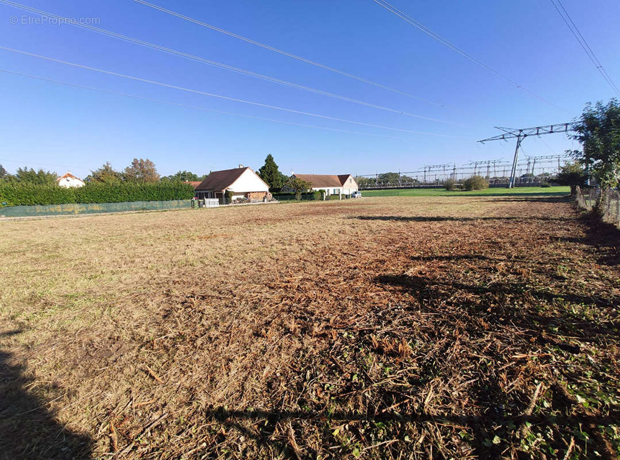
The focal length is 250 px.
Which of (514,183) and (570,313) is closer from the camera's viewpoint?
(570,313)

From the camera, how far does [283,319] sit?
3.71m

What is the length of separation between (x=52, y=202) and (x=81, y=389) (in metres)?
42.5

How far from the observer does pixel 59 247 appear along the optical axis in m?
10.0

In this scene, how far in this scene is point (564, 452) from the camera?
5.39 ft

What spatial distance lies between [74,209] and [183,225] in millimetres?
26807

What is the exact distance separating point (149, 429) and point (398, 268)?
16.5 feet

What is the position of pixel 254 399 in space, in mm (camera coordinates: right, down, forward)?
(-504, 1547, 2299)

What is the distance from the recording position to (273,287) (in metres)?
5.01

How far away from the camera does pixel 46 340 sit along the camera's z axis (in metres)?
3.44

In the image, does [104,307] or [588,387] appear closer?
[588,387]

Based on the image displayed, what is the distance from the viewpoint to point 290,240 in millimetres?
9961

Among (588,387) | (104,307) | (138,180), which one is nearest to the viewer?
(588,387)

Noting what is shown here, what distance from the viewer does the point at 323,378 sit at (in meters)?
2.51

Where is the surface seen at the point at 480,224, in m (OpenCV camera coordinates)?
(8.20, -0.26, 12.09)

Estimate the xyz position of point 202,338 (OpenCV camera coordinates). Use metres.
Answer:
(-1.42, 1.43, 3.32)

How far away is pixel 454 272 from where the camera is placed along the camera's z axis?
5.21 m

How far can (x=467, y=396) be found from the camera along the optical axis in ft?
7.05

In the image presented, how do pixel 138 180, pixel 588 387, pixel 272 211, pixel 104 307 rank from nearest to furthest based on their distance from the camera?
pixel 588 387 < pixel 104 307 < pixel 272 211 < pixel 138 180

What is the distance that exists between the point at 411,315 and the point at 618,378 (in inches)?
73.3

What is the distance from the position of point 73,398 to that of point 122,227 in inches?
669

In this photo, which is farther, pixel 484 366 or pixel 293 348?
pixel 293 348

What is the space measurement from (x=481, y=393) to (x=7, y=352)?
5.41 m
